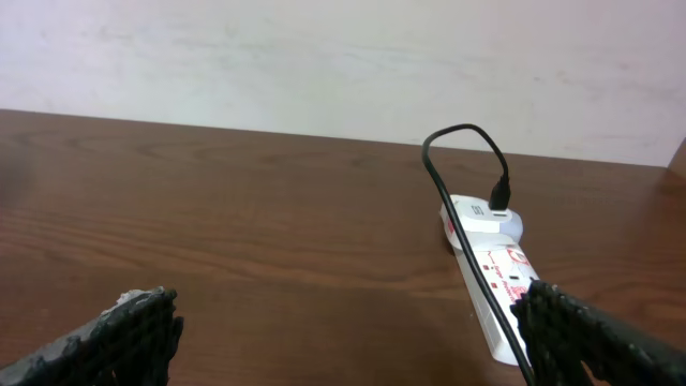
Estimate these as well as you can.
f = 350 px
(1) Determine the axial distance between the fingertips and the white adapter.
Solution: 240 mm.
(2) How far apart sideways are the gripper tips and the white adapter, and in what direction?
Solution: Right 159 mm.
